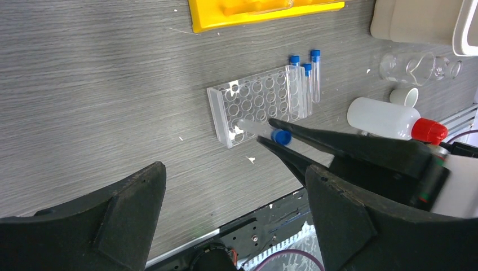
### quick check: the small blue-capped tube seen at column 315, row 52 left or right of the tool tip
right

### Check: the blue screw cap seen at column 281, row 135 lies to the left of the end effector? (Y/N)
N

### Determine if the end effector, advanced 10 cm along its pointing direction, would still be short of the small blue-capped tube seen at column 315, row 52. (Y/N)
Y

